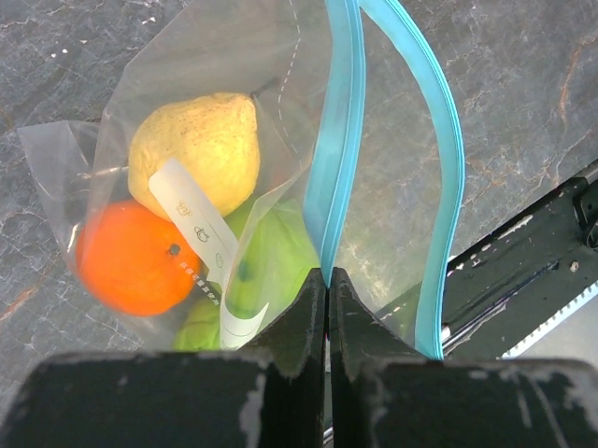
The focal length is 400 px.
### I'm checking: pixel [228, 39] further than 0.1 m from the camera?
Yes.

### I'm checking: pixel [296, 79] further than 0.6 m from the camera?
No.

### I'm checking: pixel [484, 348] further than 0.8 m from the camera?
No.

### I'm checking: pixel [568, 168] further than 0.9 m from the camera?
No.

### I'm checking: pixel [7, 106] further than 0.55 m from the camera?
No.

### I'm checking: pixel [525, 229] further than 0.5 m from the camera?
No.

